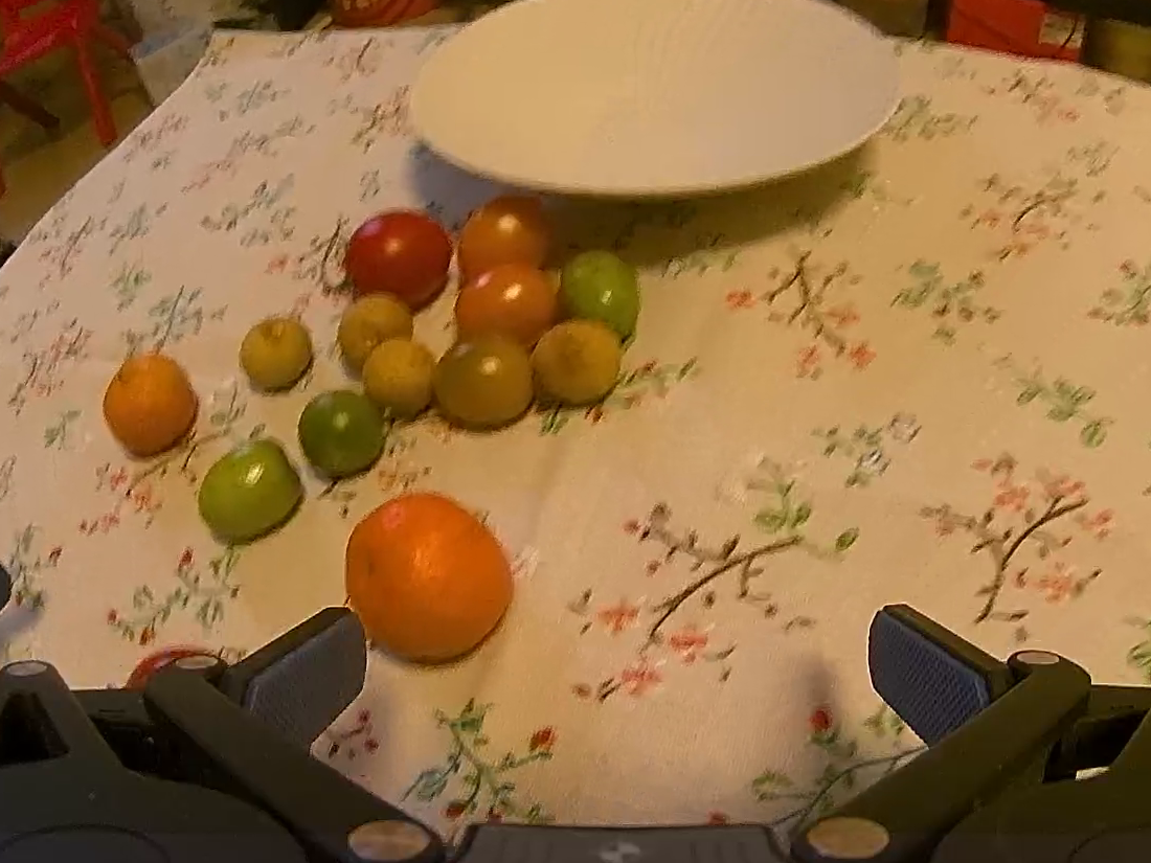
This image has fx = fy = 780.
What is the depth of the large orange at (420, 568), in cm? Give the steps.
Physical span ≈ 4.1 cm
Opposite edges: (384, 505), (468, 651)
Apparent span = √((468 - 384)² + (651 - 505)²) = 168 px
Depth = focal length · physical span / apparent span = 780 · 4.1 / 168 = 19.0 cm
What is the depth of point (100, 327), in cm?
30.3
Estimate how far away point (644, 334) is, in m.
0.255
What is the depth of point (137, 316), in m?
0.305
